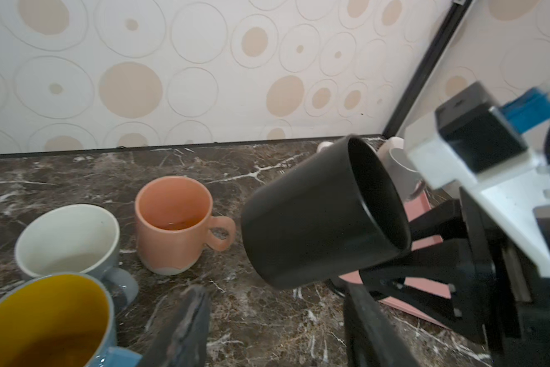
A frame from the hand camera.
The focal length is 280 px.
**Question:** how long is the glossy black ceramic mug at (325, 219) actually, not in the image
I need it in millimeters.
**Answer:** close to 126 mm

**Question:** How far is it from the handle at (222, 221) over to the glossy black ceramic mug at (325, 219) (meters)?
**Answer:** Estimated: 0.216 m.

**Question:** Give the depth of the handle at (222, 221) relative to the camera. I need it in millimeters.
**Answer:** Somewhere near 357 mm.

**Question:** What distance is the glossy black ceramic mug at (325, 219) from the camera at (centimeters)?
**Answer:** Around 17.1 cm.

